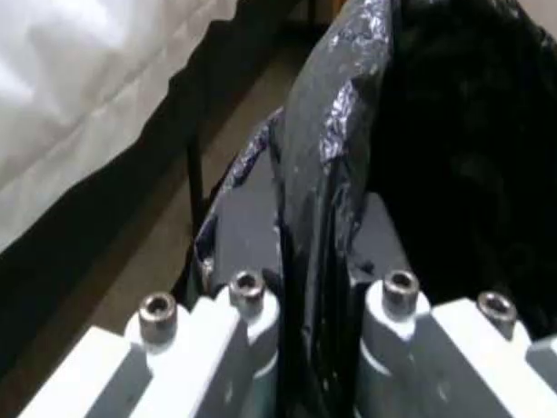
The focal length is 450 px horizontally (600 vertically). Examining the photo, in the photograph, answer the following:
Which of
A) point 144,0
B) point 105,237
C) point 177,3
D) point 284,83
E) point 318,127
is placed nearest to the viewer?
point 318,127

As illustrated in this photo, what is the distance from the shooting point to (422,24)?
0.156m

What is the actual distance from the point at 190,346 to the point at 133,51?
0.345 m

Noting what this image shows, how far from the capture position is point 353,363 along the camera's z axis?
9.7cm

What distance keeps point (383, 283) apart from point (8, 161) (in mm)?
284

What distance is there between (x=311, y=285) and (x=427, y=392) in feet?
0.091

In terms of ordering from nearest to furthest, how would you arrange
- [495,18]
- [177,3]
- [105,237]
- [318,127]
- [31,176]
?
[318,127], [495,18], [31,176], [177,3], [105,237]

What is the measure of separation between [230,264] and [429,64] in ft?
0.365

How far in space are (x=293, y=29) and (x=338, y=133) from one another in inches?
64.68

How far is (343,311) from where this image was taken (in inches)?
3.81

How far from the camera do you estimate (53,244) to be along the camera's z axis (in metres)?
0.412

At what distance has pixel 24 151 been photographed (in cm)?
29.7

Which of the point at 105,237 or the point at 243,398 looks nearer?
the point at 243,398

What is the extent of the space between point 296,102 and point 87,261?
416mm

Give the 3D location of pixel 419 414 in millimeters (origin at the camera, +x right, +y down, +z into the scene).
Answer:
(27, 30, 89)

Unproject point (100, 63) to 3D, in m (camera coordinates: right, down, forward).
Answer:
(-0.142, -0.087, 0.343)

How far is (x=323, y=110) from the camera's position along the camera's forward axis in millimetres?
112

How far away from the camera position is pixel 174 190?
964mm

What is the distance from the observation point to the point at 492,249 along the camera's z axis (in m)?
0.217

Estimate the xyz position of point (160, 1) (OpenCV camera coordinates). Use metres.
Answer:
(-0.113, -0.149, 0.413)

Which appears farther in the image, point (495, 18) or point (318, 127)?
point (495, 18)

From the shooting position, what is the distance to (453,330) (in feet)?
0.255

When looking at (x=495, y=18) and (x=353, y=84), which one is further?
(x=495, y=18)
